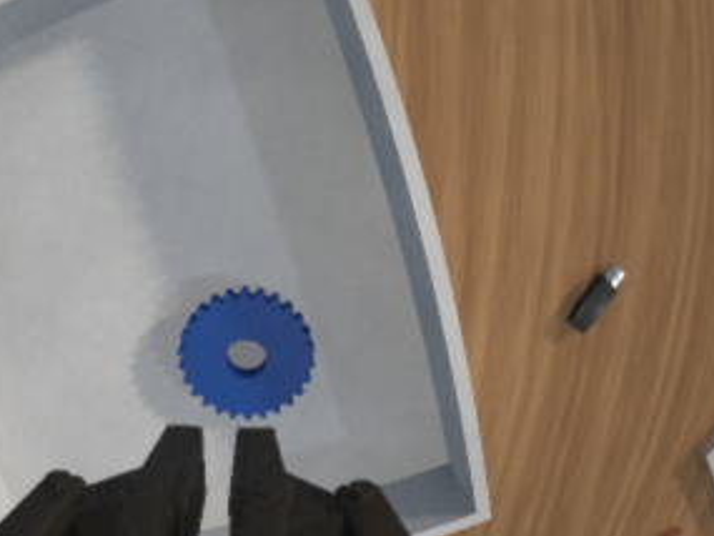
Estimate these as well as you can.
The tray seen at (141, 201) has a depth from the camera of 15.8 cm.
Between the spot at pixel (96, 264) and the tray seen at (141, 201), the distance is 2.6 cm.
The estimated depth of the gear seen at (236, 379) from the camera is 16.7 cm.
